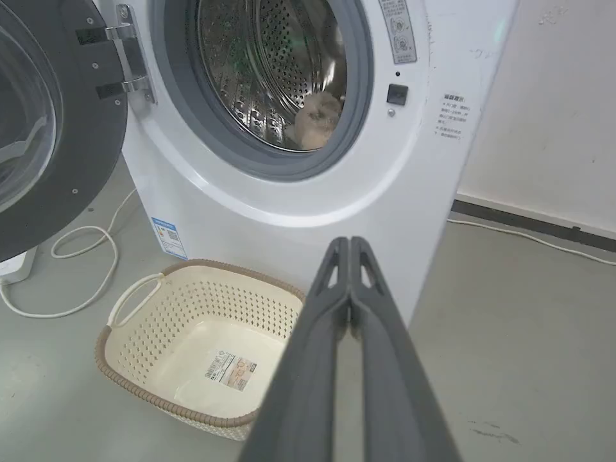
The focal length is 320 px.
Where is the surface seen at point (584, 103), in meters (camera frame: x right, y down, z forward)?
(0.655, -0.304, 0.658)

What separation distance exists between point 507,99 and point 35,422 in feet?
3.876

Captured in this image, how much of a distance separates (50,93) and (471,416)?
0.799 m

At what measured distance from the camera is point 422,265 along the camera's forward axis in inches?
18.36

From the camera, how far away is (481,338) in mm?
643

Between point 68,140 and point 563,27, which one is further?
point 563,27

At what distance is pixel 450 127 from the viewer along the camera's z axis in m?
0.334

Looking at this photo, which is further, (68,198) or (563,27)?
(563,27)

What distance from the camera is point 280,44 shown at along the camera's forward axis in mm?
759

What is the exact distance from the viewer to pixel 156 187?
2.168ft

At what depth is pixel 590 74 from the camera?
624 millimetres

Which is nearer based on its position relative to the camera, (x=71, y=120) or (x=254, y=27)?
(x=71, y=120)

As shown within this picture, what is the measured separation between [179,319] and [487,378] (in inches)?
24.33

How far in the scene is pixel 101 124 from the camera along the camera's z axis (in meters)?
0.500

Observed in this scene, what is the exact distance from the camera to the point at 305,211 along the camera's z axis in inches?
21.02

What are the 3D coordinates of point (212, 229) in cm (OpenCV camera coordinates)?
(-19.4, -0.4, 66.2)

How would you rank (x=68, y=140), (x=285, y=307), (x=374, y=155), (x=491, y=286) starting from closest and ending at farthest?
(x=374, y=155) → (x=68, y=140) → (x=285, y=307) → (x=491, y=286)

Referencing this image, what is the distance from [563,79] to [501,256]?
0.465 meters

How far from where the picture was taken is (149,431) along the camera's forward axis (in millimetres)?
538

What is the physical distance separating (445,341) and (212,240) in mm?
540

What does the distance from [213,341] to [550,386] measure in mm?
672

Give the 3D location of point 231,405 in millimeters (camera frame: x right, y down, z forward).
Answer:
(-131, 302, 555)

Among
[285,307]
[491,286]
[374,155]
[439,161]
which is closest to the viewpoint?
[439,161]
